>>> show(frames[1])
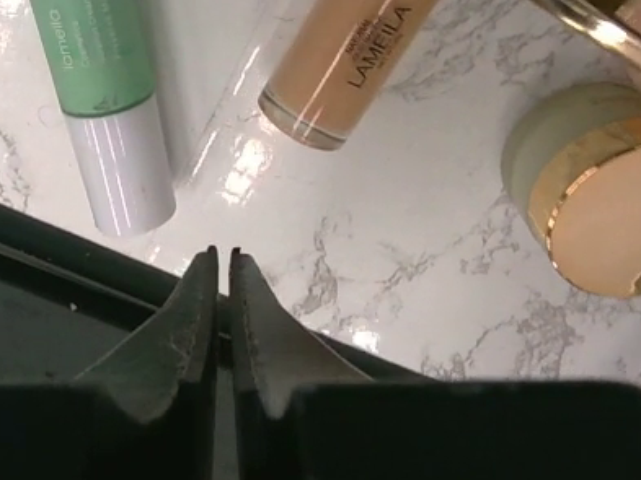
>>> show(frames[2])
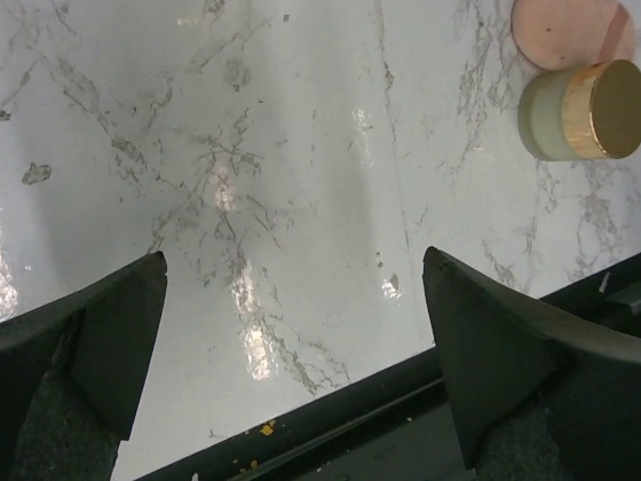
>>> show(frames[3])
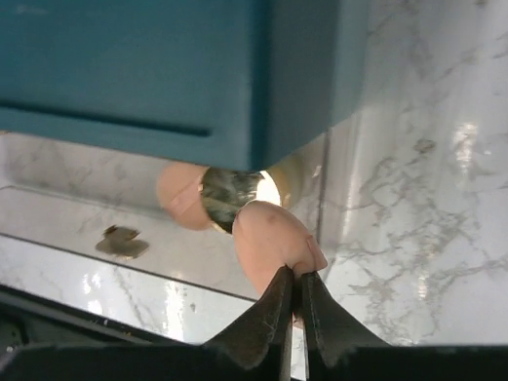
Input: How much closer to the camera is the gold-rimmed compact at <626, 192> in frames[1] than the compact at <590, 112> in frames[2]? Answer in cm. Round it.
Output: 6
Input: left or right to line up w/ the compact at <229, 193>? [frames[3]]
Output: left
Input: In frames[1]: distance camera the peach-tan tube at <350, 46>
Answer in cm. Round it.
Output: 18
